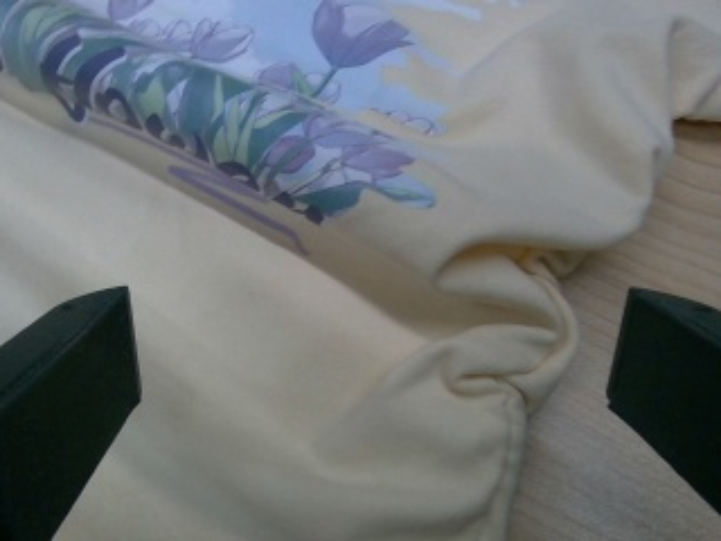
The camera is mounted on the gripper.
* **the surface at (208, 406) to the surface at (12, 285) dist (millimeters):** 76
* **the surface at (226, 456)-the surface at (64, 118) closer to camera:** surface at (226, 456)
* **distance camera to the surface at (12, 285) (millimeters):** 143
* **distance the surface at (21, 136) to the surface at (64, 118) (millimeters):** 18
